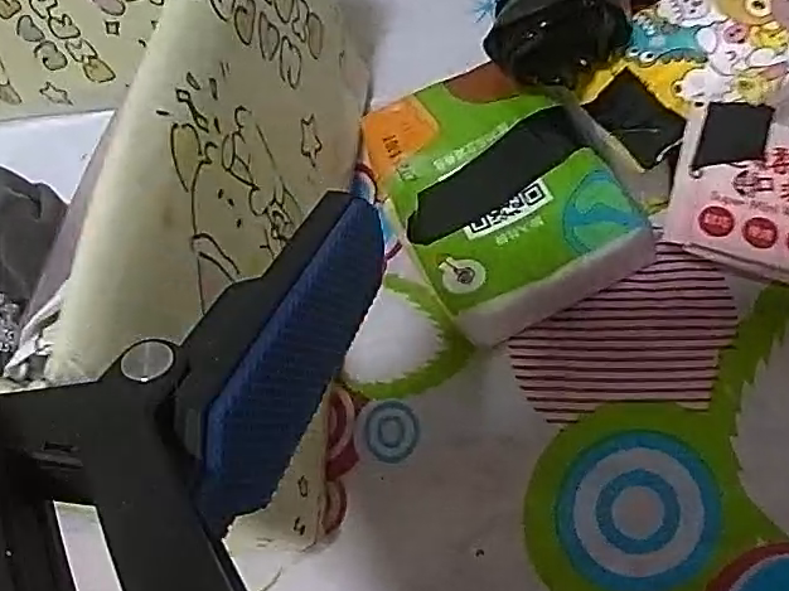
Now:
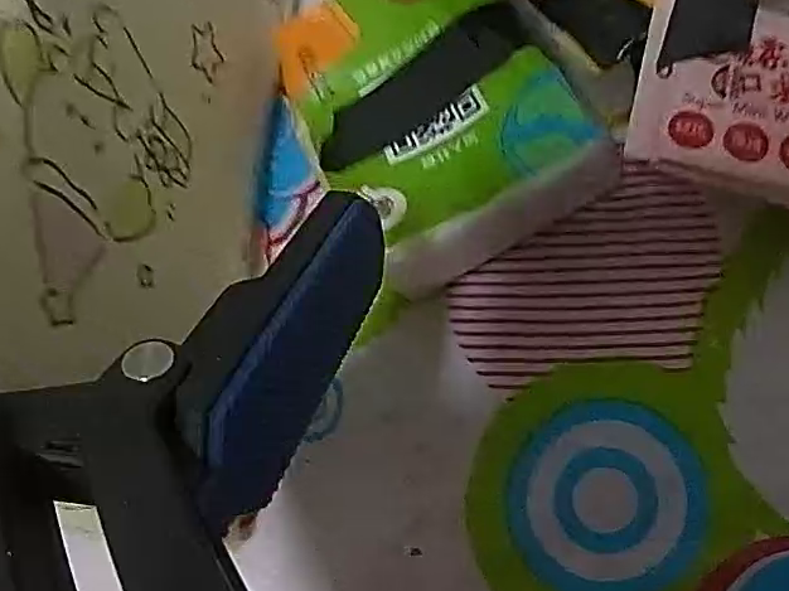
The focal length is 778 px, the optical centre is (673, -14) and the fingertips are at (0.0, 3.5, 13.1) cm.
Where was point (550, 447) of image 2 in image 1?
[593, 470]
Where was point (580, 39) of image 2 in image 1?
[626, 143]
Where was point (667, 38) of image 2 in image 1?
[699, 146]
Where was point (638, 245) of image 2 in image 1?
[668, 310]
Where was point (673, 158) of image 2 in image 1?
[702, 243]
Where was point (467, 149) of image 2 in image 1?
[534, 230]
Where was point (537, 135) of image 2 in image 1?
[592, 221]
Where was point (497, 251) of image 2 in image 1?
[553, 312]
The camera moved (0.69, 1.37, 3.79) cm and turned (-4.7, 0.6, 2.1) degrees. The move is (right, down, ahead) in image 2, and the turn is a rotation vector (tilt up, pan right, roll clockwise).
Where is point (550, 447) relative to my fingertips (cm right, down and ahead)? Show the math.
Same point in image 1: (593, 470)
Lens distortion: too large to triangulate
Depth by eye ≈ 12.6 cm
Right of the camera ≈ -2.3 cm
Down from the camera ≈ 8.6 cm
Offset = (right, down, depth) - fingertips = (-2.3, 8.6, 12.6) - (0.0, 3.5, 13.1) = (-2.3, 5.1, -0.5) cm
If I closed now, would that point be between the fingertips? no
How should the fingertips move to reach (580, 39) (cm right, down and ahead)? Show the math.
Same point in image 1: (626, 143)
Lens distortion: small
Without the rotation = (626, 143) rotated by (4.7, -0.6, -2.1) degrees = (623, 79)
Parallax in x = 623 - 580 = 43 px
Pixels from centre = 623 - 673 = -50 px
Depth = (focal length × move right - pixels from centre × move ahead) / parallax = (778 × 0.69 - (-50) × 3.79) / 43 = (536.82 - (-189.5)) / 43 = 726.32 / 43 = 16.9 cm
Right of the camera = (x - centre x) × depth / focal length = (580 - 673) × 16.9 / 778 = -2.0 cm
Down from the camera = (y - centre y) × depth / focal length = (39 - (-14)) × 16.9 / 778 = 1.2 cm
Offset = (right, down, depth) - fingertips = (-2.0, 1.2, 16.9) - (0.0, 3.5, 13.1) = (-2.0, -2.3, 3.8) cm
If I closed now, would that point be between the fingertips? no
